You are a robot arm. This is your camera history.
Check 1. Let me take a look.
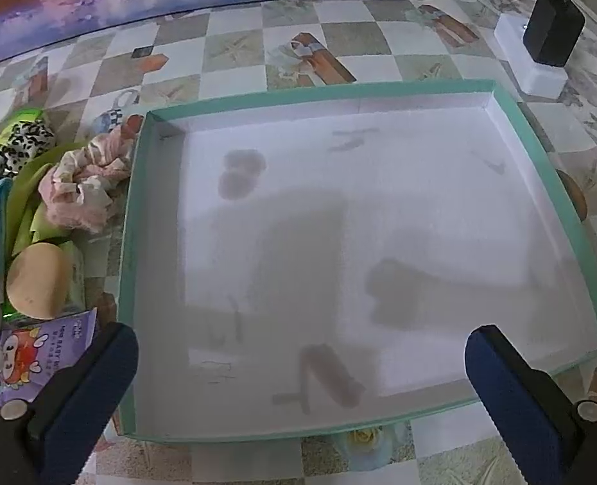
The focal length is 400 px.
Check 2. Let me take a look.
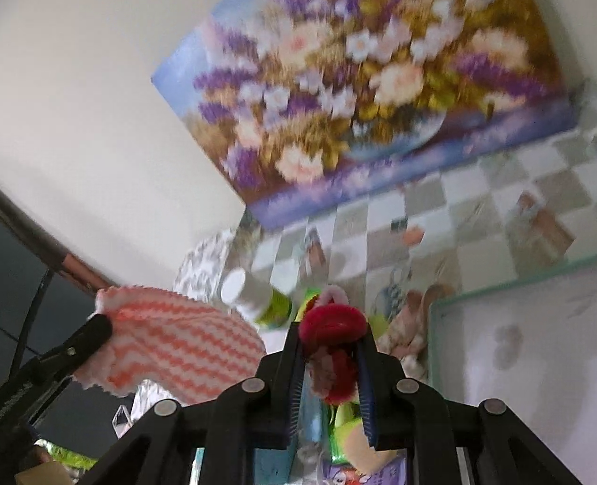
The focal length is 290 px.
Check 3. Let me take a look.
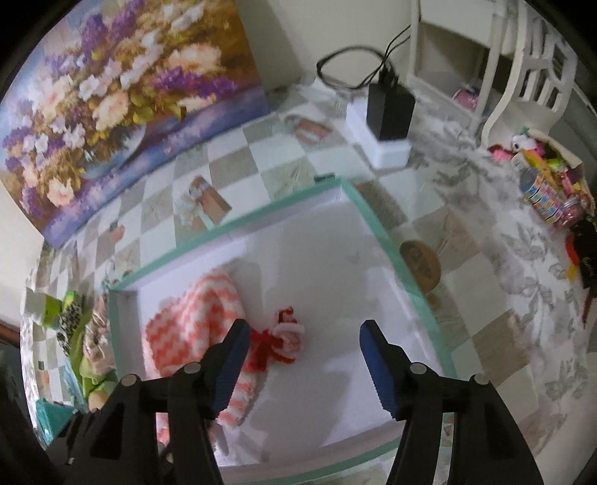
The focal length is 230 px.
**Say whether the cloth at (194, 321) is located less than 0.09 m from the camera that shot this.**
no

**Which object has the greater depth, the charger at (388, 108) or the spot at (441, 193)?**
the spot at (441, 193)

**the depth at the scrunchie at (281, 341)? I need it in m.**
roughly 0.167 m

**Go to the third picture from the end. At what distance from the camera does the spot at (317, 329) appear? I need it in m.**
roughly 0.226 m

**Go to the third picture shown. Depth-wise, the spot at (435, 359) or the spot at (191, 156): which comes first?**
the spot at (435, 359)

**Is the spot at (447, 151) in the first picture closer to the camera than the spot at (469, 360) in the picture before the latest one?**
no

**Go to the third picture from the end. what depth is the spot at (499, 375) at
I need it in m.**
roughly 0.084 m

